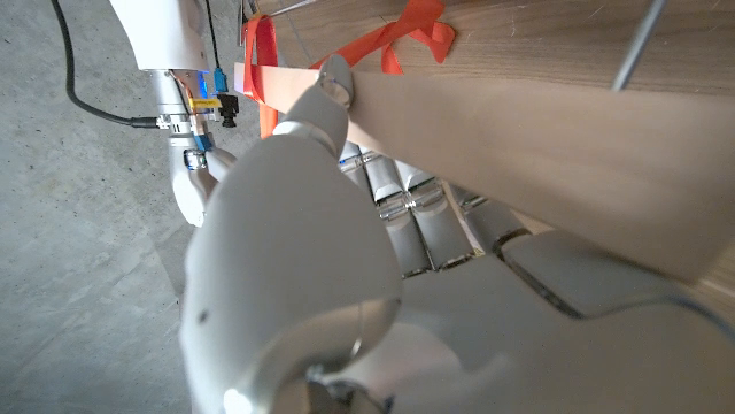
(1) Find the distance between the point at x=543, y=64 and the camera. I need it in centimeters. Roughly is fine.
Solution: approx. 28 centimeters
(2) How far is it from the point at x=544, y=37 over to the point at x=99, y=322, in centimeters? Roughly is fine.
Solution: approx. 140 centimeters
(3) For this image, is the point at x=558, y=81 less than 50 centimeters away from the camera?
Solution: yes
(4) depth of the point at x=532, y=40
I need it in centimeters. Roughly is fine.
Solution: approx. 27 centimeters
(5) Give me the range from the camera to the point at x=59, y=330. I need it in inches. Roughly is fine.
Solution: approx. 34 inches
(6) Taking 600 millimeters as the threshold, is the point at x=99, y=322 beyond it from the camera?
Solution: yes
